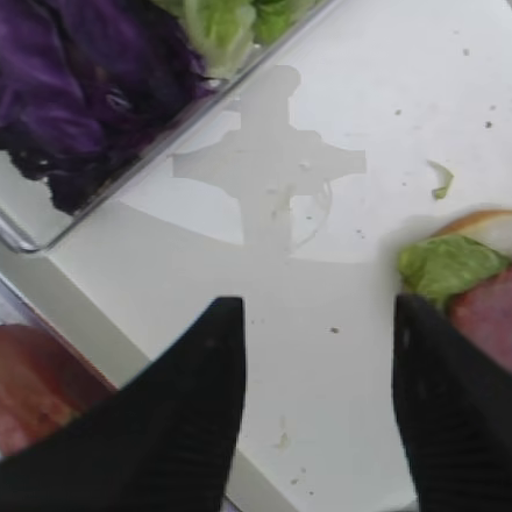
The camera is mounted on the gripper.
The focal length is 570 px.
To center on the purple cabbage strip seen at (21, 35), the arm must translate left.
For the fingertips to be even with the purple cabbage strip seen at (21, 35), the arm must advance 11.6 cm.
